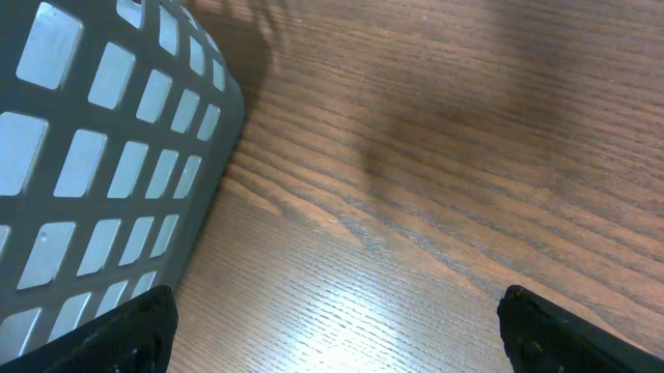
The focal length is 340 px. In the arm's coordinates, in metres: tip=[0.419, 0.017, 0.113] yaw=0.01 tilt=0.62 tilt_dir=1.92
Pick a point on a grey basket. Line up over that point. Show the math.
Grey basket: at (122, 112)
Where the gripper would land: (374, 264)
Offset right in the picture: about -0.081 m
Offset up in the picture: about 0.064 m
Picture right, in the arm's axes = (cos(yaw), sin(yaw)) = (cos(0.01), sin(0.01)) = (1.000, 0.010)
Picture up, in the arm's axes = (-sin(yaw), cos(yaw)) = (-0.010, 1.000)
Move = offset right * picture right + offset up * picture up = -0.081 * (1.000, 0.010) + 0.064 * (-0.010, 1.000) = (-0.082, 0.063) m
Target = tip + move = (0.419, 0.017) + (-0.082, 0.063) = (0.337, 0.080) m
Distance to move = sqrt((-0.082)^2 + 0.063^2) = 0.103 m
Lined up already (within 0.02 m)? 0.103 >= 0.02, so no
